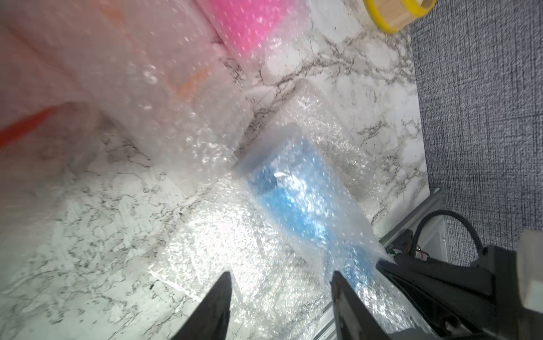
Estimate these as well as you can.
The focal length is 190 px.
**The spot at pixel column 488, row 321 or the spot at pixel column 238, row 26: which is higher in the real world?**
the spot at pixel column 488, row 321

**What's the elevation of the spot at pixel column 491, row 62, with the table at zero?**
approximately 4.1 in

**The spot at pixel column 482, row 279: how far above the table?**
approximately 7.2 in

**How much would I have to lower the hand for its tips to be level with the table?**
approximately 5.5 in

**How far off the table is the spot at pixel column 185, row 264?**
approximately 0.0 in

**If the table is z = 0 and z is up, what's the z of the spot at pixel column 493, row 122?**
approximately 4.1 in

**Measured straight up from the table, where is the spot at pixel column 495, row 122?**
approximately 4.2 in

